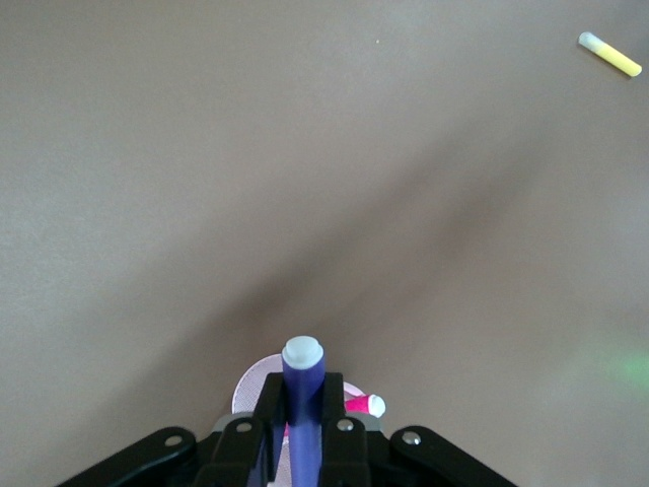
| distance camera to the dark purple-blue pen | 6 in. |
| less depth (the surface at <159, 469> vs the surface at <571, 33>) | The surface at <159, 469>. |
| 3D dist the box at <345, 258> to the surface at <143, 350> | Box not visible. |
